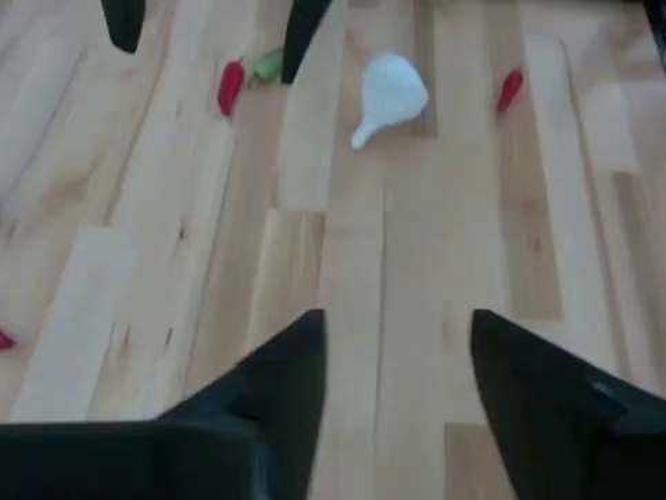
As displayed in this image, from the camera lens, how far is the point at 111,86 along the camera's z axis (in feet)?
1.269

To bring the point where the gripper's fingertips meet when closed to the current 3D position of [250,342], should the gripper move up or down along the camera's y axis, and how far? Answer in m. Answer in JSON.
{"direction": "down", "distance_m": 0.040}

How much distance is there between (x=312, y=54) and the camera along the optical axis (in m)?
0.413

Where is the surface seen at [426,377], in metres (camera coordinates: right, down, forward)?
(0.062, 0.083, 0.290)

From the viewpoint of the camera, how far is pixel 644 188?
0.360 m

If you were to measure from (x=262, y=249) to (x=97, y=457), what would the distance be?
292mm

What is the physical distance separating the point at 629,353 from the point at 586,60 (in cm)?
28.8

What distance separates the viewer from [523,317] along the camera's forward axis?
1.015 feet

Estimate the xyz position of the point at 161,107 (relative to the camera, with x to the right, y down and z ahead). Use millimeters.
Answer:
(-141, -117, 379)

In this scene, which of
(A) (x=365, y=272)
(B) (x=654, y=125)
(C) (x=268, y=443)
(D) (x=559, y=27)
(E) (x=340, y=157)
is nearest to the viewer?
(C) (x=268, y=443)

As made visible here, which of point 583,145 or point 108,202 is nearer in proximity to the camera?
point 108,202

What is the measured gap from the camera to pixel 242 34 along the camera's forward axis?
420mm

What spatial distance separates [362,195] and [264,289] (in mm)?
105

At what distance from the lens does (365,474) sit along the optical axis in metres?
0.265

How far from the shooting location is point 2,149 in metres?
0.357

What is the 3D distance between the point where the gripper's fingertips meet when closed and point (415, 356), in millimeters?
198

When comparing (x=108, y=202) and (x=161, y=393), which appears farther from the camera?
(x=108, y=202)

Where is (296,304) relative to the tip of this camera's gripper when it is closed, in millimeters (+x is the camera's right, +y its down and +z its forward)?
(-41, 17, 201)

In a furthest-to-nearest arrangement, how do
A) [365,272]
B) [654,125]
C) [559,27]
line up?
[559,27] → [654,125] → [365,272]

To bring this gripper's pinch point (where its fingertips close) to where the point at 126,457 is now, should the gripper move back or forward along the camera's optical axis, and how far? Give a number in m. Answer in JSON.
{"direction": "back", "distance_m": 0.072}

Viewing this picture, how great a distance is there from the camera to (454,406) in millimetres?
283

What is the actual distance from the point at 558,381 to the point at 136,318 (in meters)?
0.288

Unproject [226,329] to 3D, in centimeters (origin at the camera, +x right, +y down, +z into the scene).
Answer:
(-7.0, 5.3, 30.1)

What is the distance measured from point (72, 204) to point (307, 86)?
208 millimetres

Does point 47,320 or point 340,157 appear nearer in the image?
point 47,320

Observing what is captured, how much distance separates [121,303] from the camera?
30.7 cm

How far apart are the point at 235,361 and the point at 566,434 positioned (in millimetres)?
252
